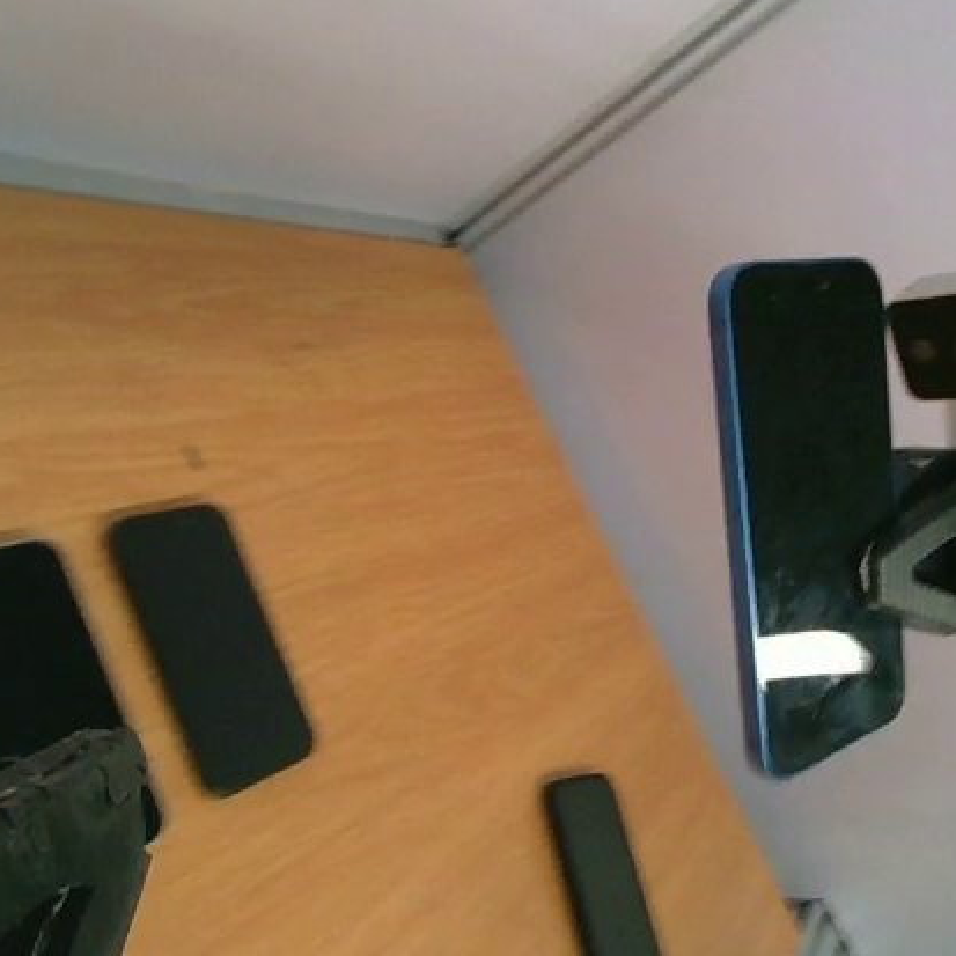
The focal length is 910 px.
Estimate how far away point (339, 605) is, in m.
0.54
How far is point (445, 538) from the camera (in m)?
0.65
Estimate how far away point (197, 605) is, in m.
0.46
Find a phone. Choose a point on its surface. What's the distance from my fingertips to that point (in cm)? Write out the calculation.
Where the fingertips would meet: pixel (570, 788), depth: about 9.5 cm
Phone: pixel (806, 524), depth: about 25.5 cm
Ahead = object depth - fingertip depth = 25.5 - 9.5 = 16.0 cm
Right of the fingertips: about 6.7 cm
Down from the fingertips: about -1.8 cm
Distance = sqrt(ahead^2 + right^2 + down^2) = sqrt(16.0^2 + 6.7^2 + (-1.8)^2) = 17.4 cm
